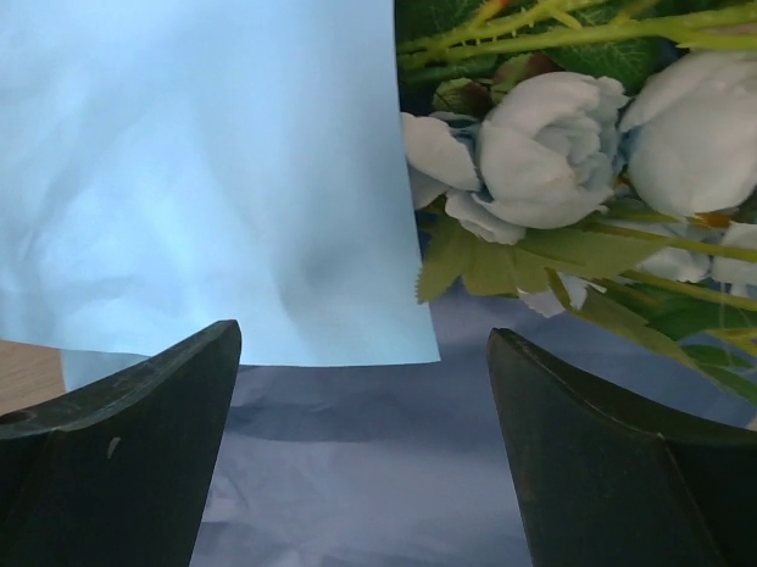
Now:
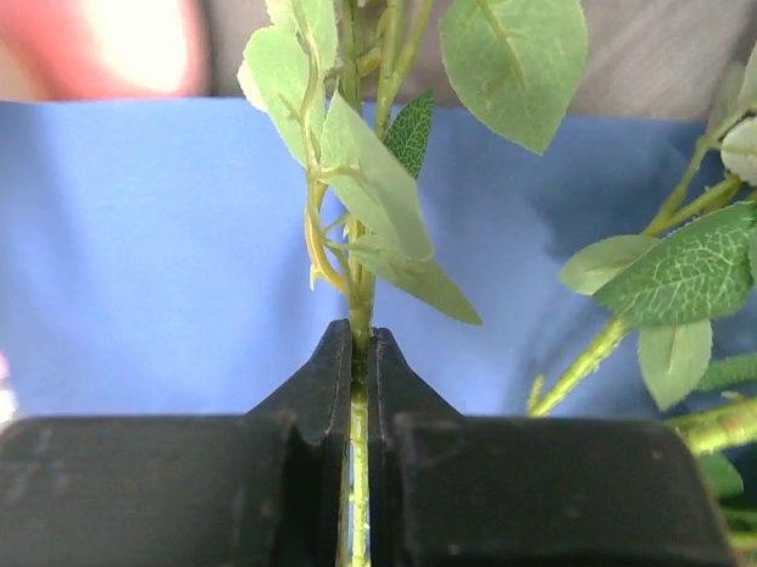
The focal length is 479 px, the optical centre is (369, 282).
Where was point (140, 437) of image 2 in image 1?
on the gripper
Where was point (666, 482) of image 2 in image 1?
on the gripper
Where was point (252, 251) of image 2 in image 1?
out of view
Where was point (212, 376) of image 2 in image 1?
out of view
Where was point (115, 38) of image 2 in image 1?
out of view
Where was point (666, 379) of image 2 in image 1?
moved
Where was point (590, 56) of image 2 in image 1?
out of view
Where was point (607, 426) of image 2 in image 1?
on the gripper
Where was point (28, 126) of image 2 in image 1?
out of view
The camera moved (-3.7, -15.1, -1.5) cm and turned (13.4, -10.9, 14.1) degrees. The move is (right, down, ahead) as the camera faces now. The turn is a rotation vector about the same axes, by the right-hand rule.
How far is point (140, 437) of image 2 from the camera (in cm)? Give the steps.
In image 1: it moves with the camera, so can't triangulate
Depth ≈ 3.4 cm
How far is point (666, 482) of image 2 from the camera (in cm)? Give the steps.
In image 1: it moves with the camera, so can't triangulate
Depth ≈ 3.2 cm
